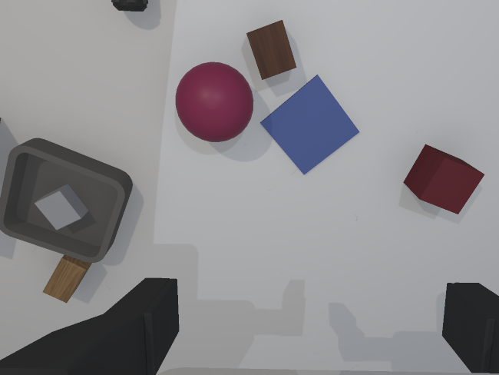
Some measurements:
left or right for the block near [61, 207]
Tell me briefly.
Left, as far as I can tell.
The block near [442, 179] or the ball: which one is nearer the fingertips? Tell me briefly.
Looks like the ball.
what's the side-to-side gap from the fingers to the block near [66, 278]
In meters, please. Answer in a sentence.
That's 0.204 metres to the left.
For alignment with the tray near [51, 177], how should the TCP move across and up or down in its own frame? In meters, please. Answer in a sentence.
0.207 metres to the left and 0.023 metres up should do it.
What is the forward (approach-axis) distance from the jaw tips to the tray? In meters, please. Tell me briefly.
Close to 0.200 metres.
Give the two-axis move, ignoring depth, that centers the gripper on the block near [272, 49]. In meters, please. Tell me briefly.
Roughly 0.018 metres to the left and 0.117 metres up.
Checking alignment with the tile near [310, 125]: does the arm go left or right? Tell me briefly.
Hmm, right.
